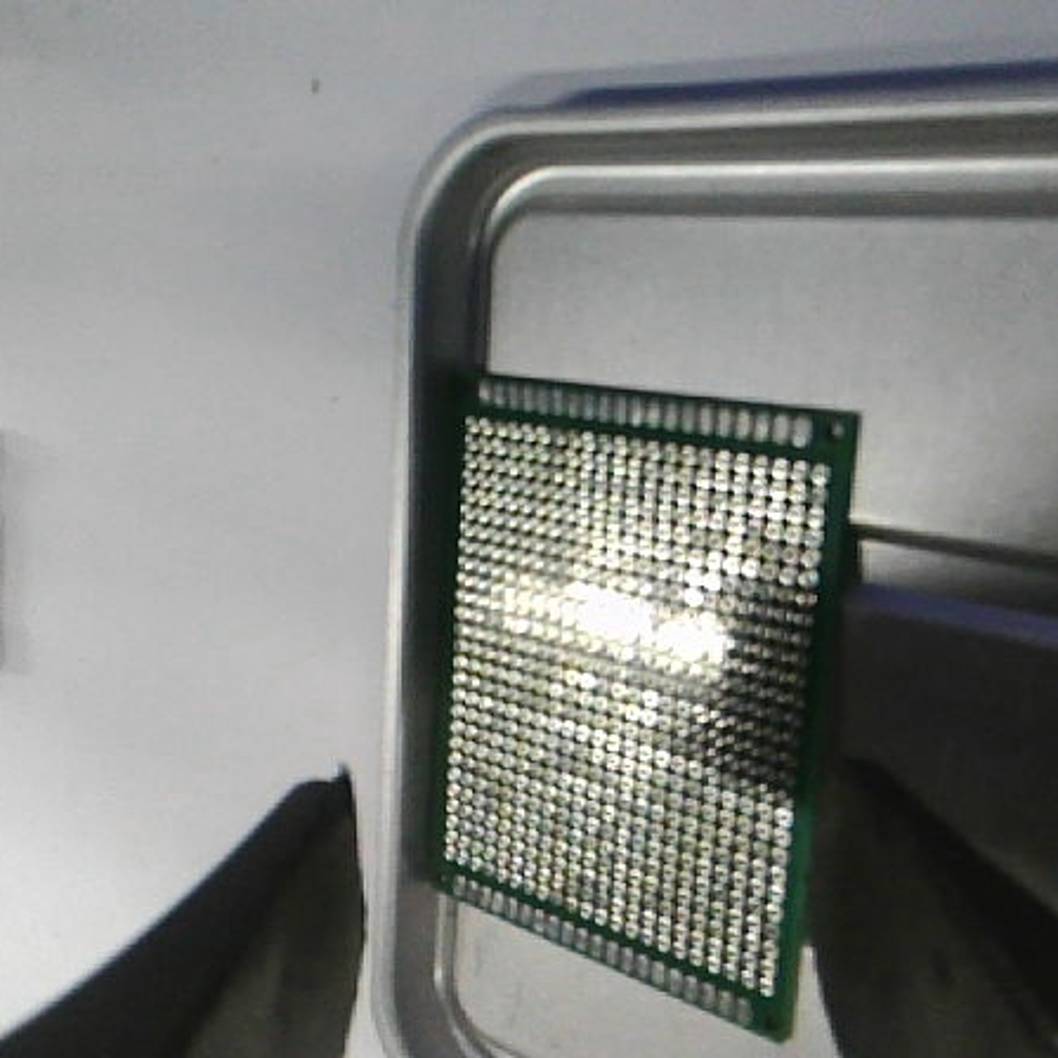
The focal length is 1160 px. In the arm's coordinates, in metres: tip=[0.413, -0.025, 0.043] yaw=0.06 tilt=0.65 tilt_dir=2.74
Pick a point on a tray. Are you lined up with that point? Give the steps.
Tray: pixel (433, 381)
Going straight down, the gripper lands at: (748, 771)
Offset right in the image ≈ -0.046 m
Offset up in the image ≈ 0.050 m
Image right, in the arm's axes = (cos(yaw), sin(yaw)) = (cos(0.06), sin(0.06)) = (0.998, 0.060)
Image up, in the arm's axes = (-sin(yaw), cos(yaw)) = (-0.060, 0.998)
Move = offset right × image right + offset up × image up = -0.046 × (0.998, 0.060) + 0.050 × (-0.060, 0.998) = (-0.049, 0.047) m
Target = tip + move = (0.413, -0.025) + (-0.049, 0.047) = (0.364, 0.022) m
Length of the move = √((-0.049)² + 0.047²) = 0.068 m
Lined up (within 0.02 m)? 0.068 ≥ 0.02, so no
